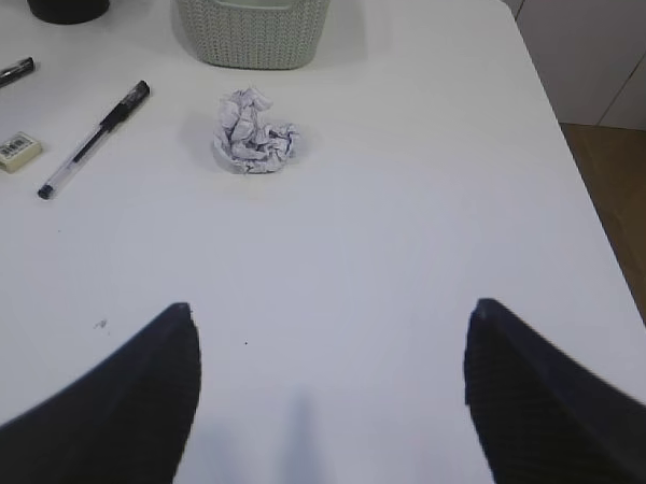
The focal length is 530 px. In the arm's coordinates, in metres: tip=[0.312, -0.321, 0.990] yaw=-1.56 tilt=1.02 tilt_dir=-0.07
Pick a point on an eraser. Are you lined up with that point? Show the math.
Eraser: at (14, 153)
Going straight down, the gripper lands at: (275, 464)
Error right in the picture ≈ -0.213 m
Error up in the picture ≈ 0.225 m
Picture right, in the arm's axes = (cos(yaw), sin(yaw)) = (cos(-1.56), sin(-1.56)) = (0.011, -1.000)
Picture up, in the arm's axes = (-sin(yaw), cos(yaw)) = (1.000, 0.011)
Move = error right · picture right + error up · picture up = -0.213 · (0.011, -1.000) + 0.225 · (1.000, 0.011) = (0.223, 0.215) m
New position = tip + move = (0.312, -0.321) + (0.223, 0.215) = (0.535, -0.106) m
Distance to move = √(0.223² + 0.215²) = 0.310 m
Lined up (within 0.02 m)? 0.310 ≥ 0.02, so no
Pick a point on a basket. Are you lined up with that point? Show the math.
Basket: at (246, 16)
Going straight down, the gripper lands at: (275, 464)
Error right in the picture ≈ -0.043 m
Error up in the picture ≈ 0.362 m
Picture right, in the arm's axes = (cos(yaw), sin(yaw)) = (cos(-1.56), sin(-1.56)) = (0.011, -1.000)
Picture up, in the arm's axes = (-sin(yaw), cos(yaw)) = (1.000, 0.011)
Move = error right · picture right + error up · picture up = -0.043 · (0.011, -1.000) + 0.362 · (1.000, 0.011) = (0.362, 0.047) m
New position = tip + move = (0.312, -0.321) + (0.362, 0.047) = (0.674, -0.274) m
Distance to move = √(0.362² + 0.047²) = 0.365 m
Lined up (within 0.02 m)? 0.365 ≥ 0.02, so no
